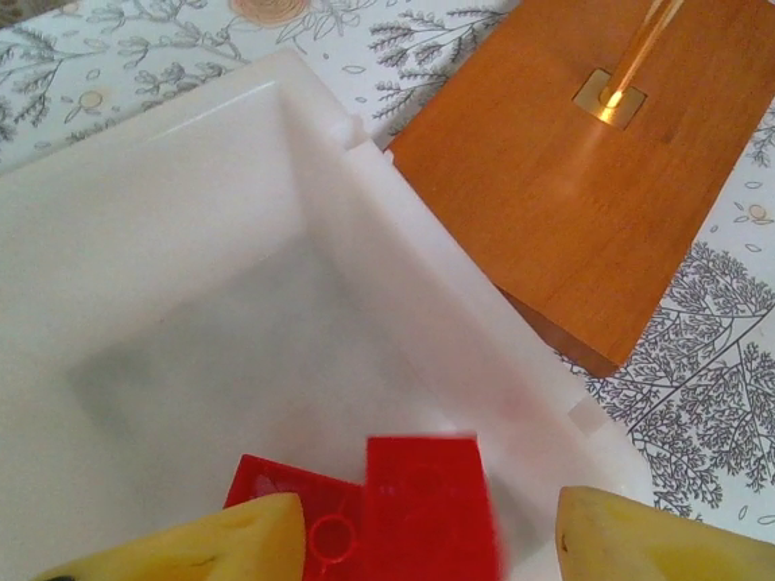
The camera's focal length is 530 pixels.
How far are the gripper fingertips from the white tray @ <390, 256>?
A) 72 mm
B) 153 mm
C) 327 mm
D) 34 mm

A)

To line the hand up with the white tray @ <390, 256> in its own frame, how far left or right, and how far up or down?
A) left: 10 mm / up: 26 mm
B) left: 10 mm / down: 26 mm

A)

